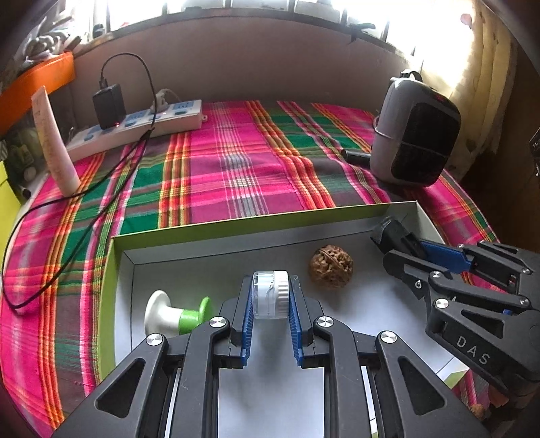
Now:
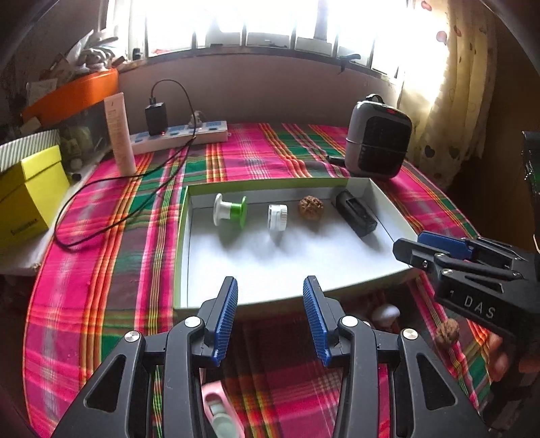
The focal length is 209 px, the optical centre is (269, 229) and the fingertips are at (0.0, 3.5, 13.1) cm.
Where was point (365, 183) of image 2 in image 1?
[409, 209]
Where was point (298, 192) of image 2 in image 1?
[307, 232]
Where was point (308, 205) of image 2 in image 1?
[329, 268]
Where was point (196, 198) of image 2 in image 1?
[135, 253]
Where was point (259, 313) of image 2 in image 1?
out of view
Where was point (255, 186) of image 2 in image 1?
[234, 228]
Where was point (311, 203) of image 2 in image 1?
[334, 265]
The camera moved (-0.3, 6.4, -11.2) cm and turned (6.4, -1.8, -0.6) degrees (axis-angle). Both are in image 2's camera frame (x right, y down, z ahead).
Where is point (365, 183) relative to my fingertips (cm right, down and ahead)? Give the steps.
Same point in image 1: (409, 209)
Lens distortion: too large to triangulate
Depth ≈ 26.7 cm
Right of the camera ≈ 13.4 cm
Down from the camera ≈ -6.4 cm
From the fingertips = (right, down, depth) − fingertips = (13.4, -6.4, 26.7) − (0.0, 3.5, 13.1) = (13.4, -9.9, 13.6) cm
Between the fingers? no
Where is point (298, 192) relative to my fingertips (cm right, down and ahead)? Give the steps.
Same point in image 1: (307, 232)
Lens distortion: small
Corrected for the turn = (307, 232) rotated by (-6.4, 1.8, 0.6) degrees = (314, 256)
Shift in y = 256 − 192 = 64 px
Pixels from centre = 256 − 229 = 27 px
Depth = (focal length × move down − pixels from centre × move ahead) / shift = (209 × 6.4 − 27 × (-11.2)) / 64 = (1337.6 − (-302.4)) / 64 = 1640 / 64 = 25.6 cm
Right of the camera = (x − centre x) × depth / focal length = (298 − 269) × 25.6 / 209 = 3.6 cm
Down from the camera = (y − centre y) × depth / focal length = (192 − 229) × 25.6 / 209 = -4.5 cm
From the fingertips = (right, down, depth) − fingertips = (3.6, -4.5, 25.6) − (0.0, 3.5, 13.1) = (3.6, -8.0, 12.5) cm
Between the fingers? no
